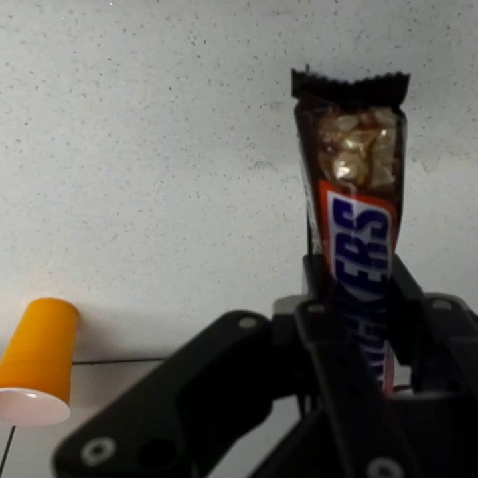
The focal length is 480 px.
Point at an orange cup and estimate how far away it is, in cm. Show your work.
Pixel: (37, 352)
Opposite edges: (19, 426), (30, 302)
Size in pixels = √((30 − 19)² + (426 − 302)²) = 124 px
Physical size ≈ 13.2 cm
Distance from the camera = focal length × physical size ÷ size in pixels = 480 × 13.2 ÷ 124 = 51.1 cm
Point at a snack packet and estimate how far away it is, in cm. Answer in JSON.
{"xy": [361, 228], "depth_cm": 14.1}
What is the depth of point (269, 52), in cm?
34.7
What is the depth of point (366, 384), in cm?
8.9
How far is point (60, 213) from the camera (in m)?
0.457
